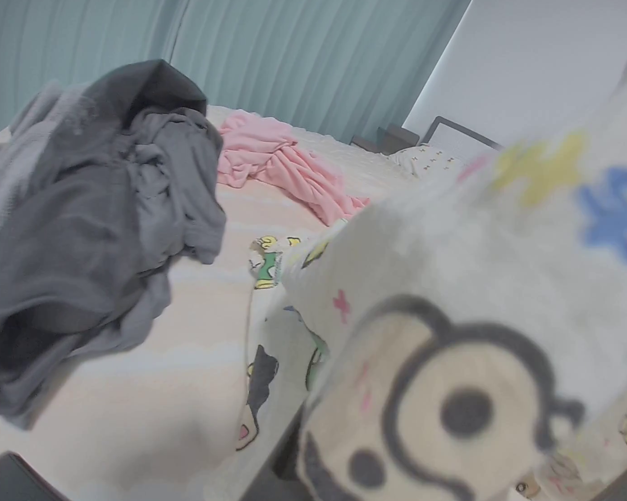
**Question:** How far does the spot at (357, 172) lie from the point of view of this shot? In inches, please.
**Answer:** The camera is separated from the spot at (357, 172) by 28.1 in.

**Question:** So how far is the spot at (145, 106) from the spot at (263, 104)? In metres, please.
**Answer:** The 3D distance between the spot at (145, 106) and the spot at (263, 104) comes to 1.283 m.

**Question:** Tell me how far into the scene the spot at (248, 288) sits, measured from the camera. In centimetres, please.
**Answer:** From the lens, the spot at (248, 288) is about 19.1 cm away.

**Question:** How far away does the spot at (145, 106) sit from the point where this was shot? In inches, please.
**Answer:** The range from the camera to the spot at (145, 106) is 6.6 in.

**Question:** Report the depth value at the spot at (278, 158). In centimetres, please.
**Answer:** The distance between the lens and the spot at (278, 158) is 35.9 cm.

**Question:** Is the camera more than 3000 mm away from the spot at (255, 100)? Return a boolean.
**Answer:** false

